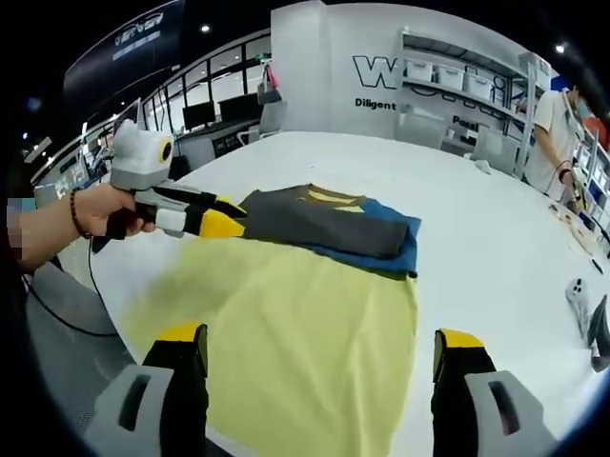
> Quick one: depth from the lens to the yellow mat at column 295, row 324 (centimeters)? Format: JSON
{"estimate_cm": 19.9}
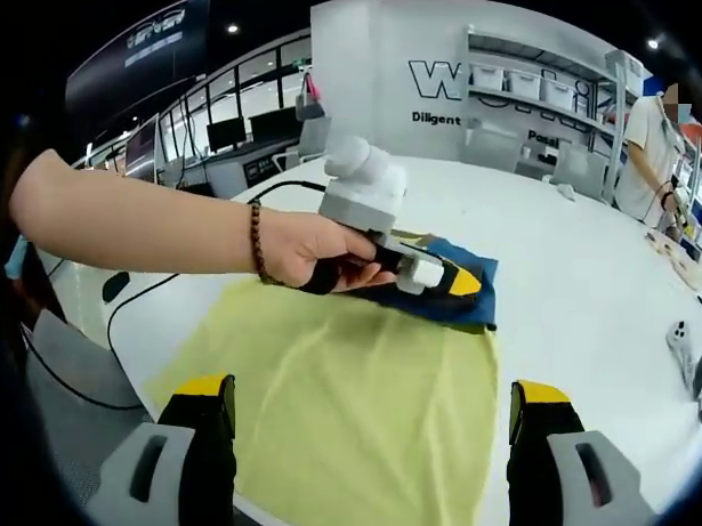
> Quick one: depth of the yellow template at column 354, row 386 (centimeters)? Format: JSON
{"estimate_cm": 20.1}
